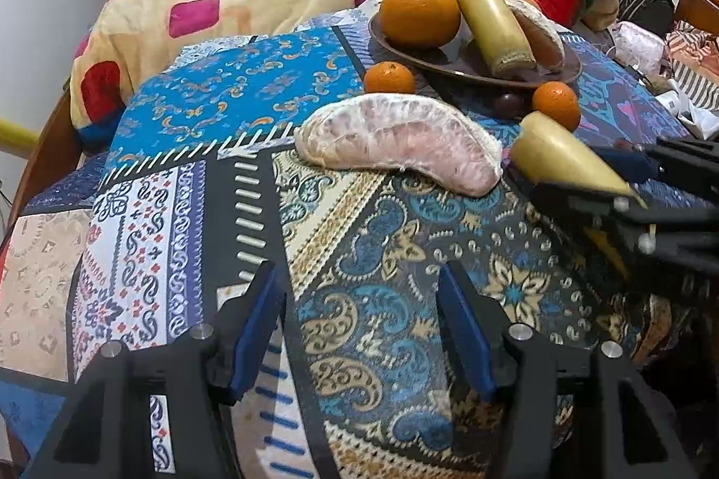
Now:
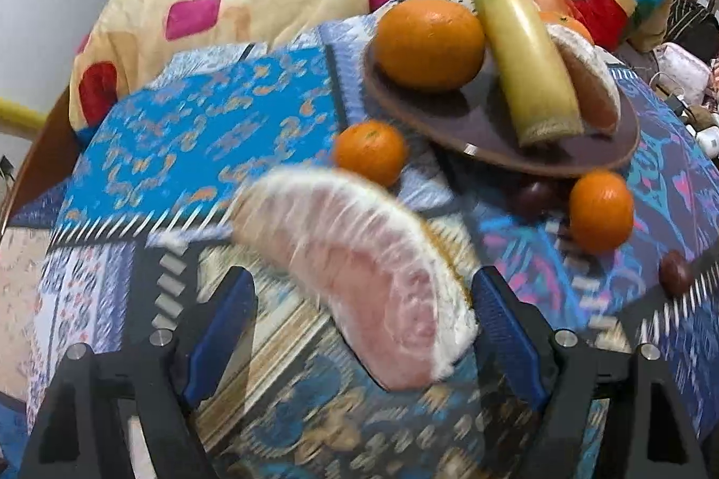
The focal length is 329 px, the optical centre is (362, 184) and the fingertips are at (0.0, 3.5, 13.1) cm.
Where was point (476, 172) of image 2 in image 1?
[465, 96]
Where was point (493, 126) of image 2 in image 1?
[472, 66]
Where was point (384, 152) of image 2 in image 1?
[401, 77]
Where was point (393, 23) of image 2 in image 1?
[392, 0]
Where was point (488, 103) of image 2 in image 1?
[466, 54]
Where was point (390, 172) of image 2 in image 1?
[408, 90]
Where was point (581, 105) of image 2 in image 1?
[533, 49]
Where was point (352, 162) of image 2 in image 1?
[380, 85]
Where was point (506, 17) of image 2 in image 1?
out of view
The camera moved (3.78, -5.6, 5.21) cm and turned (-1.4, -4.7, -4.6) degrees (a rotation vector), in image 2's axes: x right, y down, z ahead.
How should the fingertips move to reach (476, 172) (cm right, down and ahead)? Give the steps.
Same point in image 1: (465, 96)
Lens distortion: too large to triangulate
Estimated depth ≈ 15.9 cm
Right of the camera ≈ 5.8 cm
Down from the camera ≈ -0.6 cm
From the fingertips = (right, down, depth) - fingertips = (5.8, -0.6, 15.9) - (0.0, 3.5, 13.1) = (5.8, -4.1, 2.8) cm
Between the fingers? no
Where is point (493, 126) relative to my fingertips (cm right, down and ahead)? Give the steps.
Same point in image 1: (472, 66)
Lens distortion: too large to triangulate
Estimated depth ≈ 17.5 cm
Right of the camera ≈ 7.5 cm
Down from the camera ≈ -3.3 cm
From the fingertips = (right, down, depth) - fingertips = (7.5, -3.3, 17.5) - (0.0, 3.5, 13.1) = (7.5, -6.8, 4.4) cm
Between the fingers? no
